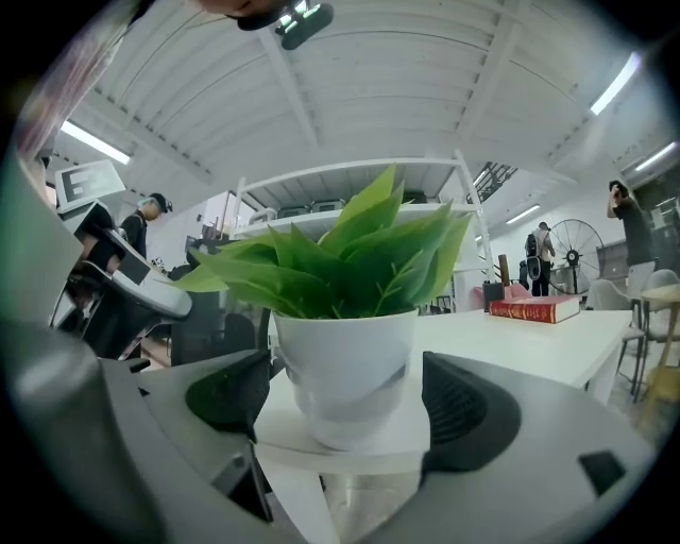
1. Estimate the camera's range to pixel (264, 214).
Judging by eye, pixel (264, 214) is 135 centimetres from the camera.
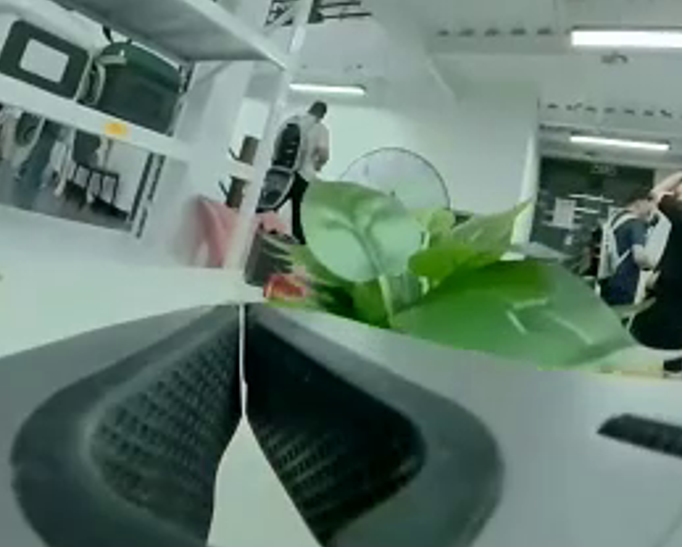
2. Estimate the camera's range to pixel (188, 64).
Judging by eye, pixel (188, 64) is 154 centimetres from the camera.
